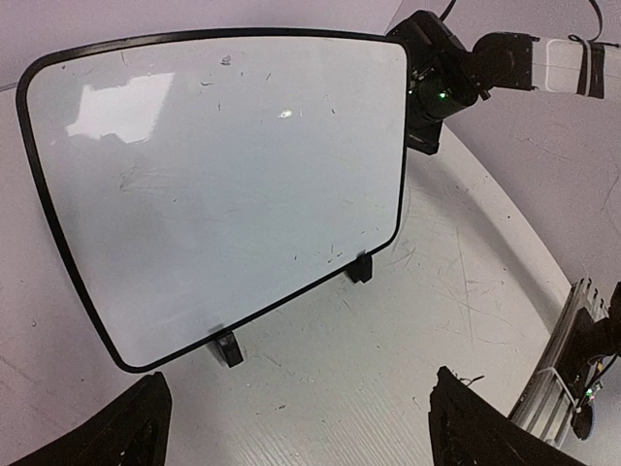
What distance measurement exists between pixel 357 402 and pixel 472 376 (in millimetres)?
155

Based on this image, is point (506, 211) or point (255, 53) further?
point (506, 211)

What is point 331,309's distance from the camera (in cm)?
31.3

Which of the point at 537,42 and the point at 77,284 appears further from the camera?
the point at 537,42

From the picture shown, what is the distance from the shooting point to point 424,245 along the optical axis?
0.41m

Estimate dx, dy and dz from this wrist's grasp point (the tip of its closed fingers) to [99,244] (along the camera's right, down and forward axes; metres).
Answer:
(-0.113, -0.042, 0.066)

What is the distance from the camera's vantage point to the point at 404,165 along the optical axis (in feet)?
1.04

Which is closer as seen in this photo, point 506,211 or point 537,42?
point 537,42

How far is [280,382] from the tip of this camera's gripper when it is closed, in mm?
180

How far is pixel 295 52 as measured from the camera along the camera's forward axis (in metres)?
0.20

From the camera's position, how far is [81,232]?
15.1 cm

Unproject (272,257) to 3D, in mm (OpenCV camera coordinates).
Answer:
(-23, 23, 251)

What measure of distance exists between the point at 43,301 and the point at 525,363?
1.829ft

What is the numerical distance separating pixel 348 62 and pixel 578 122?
53.0 centimetres

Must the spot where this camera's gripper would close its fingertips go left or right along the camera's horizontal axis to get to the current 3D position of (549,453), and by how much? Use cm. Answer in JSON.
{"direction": "right", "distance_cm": 5.4}

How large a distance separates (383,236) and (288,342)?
145 millimetres

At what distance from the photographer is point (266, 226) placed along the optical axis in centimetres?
23.8

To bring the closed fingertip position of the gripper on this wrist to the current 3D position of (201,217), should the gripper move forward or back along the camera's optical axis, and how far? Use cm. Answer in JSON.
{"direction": "forward", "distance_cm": 10.7}

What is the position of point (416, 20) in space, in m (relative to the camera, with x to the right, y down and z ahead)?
(0.124, -0.223, 0.296)

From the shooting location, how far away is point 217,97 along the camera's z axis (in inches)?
7.09

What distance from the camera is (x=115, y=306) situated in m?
0.18

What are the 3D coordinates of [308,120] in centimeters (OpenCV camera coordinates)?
(0.4, -7.7, 23.1)

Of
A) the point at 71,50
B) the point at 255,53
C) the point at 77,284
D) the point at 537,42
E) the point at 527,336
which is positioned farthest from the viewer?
the point at 527,336

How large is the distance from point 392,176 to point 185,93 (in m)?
0.21

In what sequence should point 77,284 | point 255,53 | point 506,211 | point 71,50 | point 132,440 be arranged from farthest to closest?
point 506,211
point 255,53
point 77,284
point 71,50
point 132,440

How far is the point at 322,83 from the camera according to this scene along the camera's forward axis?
22.7 centimetres

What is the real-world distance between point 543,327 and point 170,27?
781 mm
